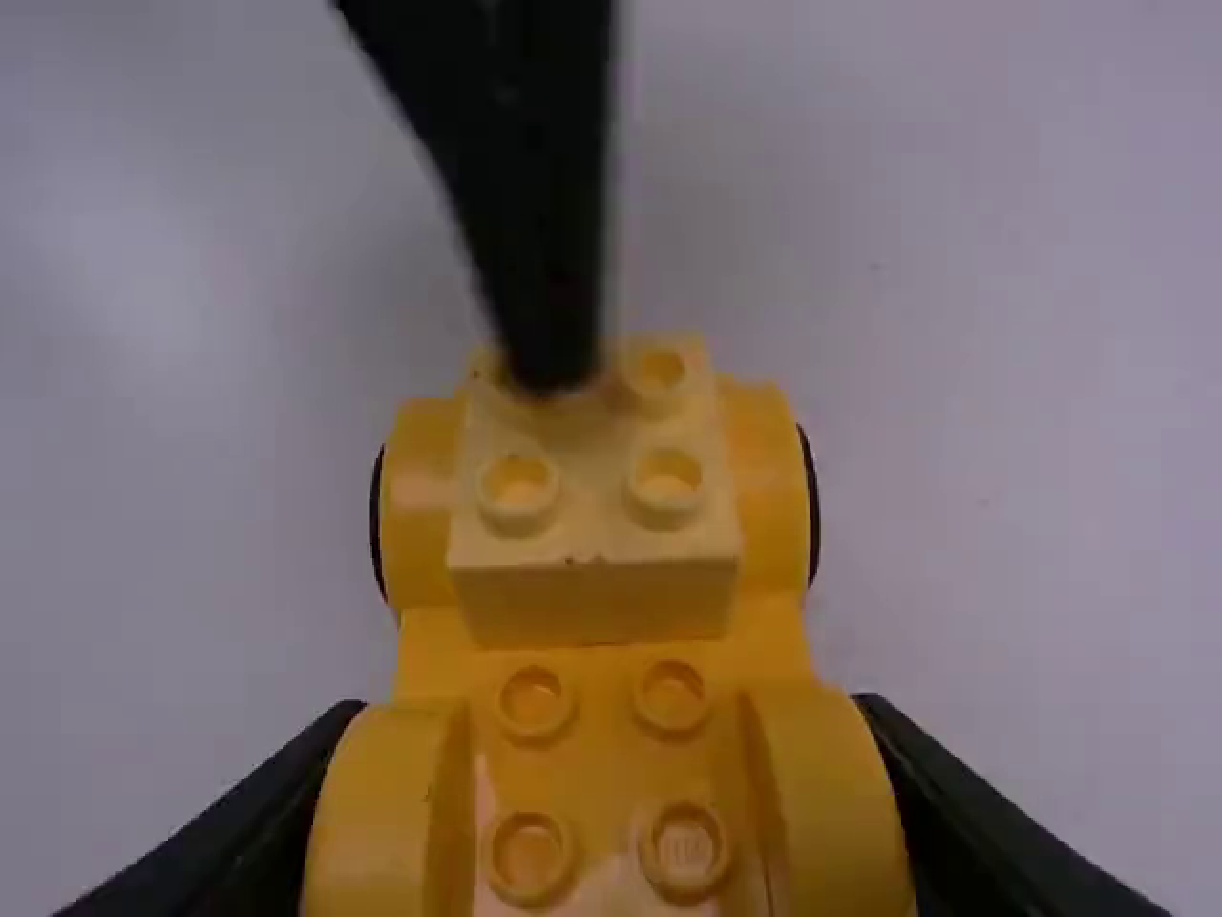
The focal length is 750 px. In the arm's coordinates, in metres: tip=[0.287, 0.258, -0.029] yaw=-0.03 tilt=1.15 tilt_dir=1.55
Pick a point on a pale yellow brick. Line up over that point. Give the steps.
Pale yellow brick: pixel (594, 598)
Where the gripper would land: (618, 742)
Gap right in the image: about -0.002 m
Gap up in the image: about 0.007 m
Image right, in the arm's axes = (cos(yaw), sin(yaw)) = (cos(-0.03), sin(-0.03)) = (1.000, -0.030)
Image up, in the arm's axes = (-sin(yaw), cos(yaw)) = (0.030, 1.000)
Move = gap right * image right + gap up * image up = -0.002 * (1.000, -0.030) + 0.007 * (0.030, 1.000) = (-0.002, 0.007) m
Goal = tip + move = (0.287, 0.258) + (-0.002, 0.007) = (0.285, 0.265) m
Distance to move = sqrt((-0.002)^2 + 0.007^2) = 0.007 m
Lined up before moving (within 0.02 m)? 0.007 < 0.02, so yes
